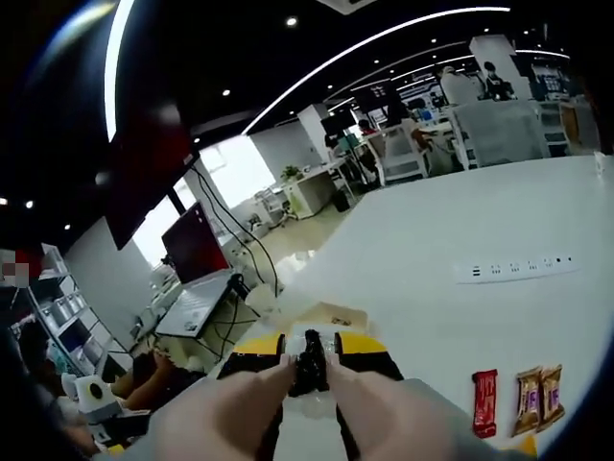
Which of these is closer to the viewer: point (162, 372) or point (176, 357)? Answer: Point (162, 372)
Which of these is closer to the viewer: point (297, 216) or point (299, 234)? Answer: Point (299, 234)
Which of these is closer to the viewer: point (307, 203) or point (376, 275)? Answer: Point (376, 275)
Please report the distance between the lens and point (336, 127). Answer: 3.34 metres
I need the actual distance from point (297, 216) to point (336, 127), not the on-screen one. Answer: 1.95 metres
